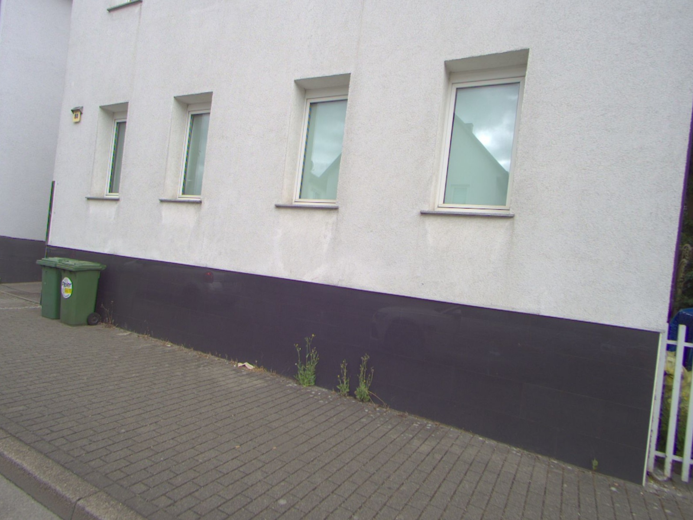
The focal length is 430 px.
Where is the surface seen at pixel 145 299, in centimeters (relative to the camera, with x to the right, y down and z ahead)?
(-297, 56, 612)

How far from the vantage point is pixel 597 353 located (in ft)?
11.8

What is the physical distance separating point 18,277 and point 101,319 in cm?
490

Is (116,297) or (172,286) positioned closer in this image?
(172,286)

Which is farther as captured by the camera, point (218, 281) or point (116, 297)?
point (116, 297)

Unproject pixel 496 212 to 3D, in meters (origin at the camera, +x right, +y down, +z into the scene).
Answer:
(1.47, -0.44, 4.33)

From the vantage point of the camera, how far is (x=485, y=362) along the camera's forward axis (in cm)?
398

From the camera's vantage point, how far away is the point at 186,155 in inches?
250

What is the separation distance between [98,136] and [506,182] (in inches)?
255

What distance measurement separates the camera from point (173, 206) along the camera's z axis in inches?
237

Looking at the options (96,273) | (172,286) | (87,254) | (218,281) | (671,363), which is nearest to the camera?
(671,363)

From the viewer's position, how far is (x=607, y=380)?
3.58 meters

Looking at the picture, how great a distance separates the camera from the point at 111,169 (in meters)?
7.13

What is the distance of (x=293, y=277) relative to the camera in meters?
5.01

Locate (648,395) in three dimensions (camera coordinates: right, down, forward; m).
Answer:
(2.34, 1.02, 3.44)

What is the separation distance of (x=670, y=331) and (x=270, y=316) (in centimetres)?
378

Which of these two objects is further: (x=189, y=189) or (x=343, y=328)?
(x=189, y=189)

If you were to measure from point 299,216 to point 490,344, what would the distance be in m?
2.51

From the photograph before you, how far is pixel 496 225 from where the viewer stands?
4077 millimetres

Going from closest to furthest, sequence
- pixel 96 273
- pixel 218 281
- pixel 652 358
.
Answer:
pixel 652 358
pixel 218 281
pixel 96 273

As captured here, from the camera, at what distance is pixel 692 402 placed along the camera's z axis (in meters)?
3.50

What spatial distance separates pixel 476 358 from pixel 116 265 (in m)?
5.45

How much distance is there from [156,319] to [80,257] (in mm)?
2197
